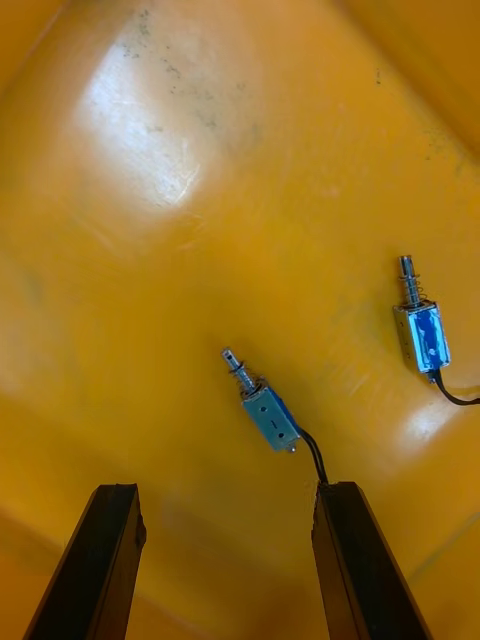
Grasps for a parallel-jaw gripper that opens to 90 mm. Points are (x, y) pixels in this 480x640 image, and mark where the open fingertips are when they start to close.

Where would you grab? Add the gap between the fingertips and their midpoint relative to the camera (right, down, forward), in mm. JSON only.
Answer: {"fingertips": [[379, 352], [455, 321]], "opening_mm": 39, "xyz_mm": [88, 13, 183]}

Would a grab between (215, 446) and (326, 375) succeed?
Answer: Yes

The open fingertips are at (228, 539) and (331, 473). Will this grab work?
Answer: No

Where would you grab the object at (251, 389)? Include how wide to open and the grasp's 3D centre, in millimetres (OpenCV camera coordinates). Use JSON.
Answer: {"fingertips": [[225, 418], [293, 372]], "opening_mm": 38, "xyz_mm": [13, 39, 182]}

